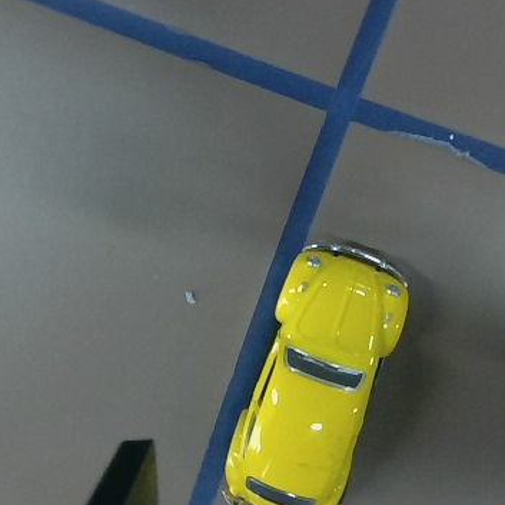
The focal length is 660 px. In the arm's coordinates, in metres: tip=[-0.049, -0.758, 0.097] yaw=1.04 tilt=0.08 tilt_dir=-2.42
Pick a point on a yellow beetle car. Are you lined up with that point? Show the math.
Yellow beetle car: pixel (342, 305)
Spot straight below the gripper: (353, 368)
Error right in the image ~ -0.003 m
Error up in the image ~ 0.021 m
Image right, in the arm's axes = (cos(yaw), sin(yaw)) = (cos(1.04), sin(1.04)) = (0.506, 0.862)
Image up, in the arm's axes = (-sin(yaw), cos(yaw)) = (-0.862, 0.506)
Move = error right * image right + error up * image up = -0.003 * (0.506, 0.862) + 0.021 * (-0.862, 0.506) = (-0.020, 0.008) m
Goal = tip + move = (-0.049, -0.758) + (-0.020, 0.008) = (-0.069, -0.750) m
Length of the move = sqrt((-0.020)**2 + 0.008**2) = 0.022 m
Lined up (within 0.02 m)? 0.022 >= 0.02, so no
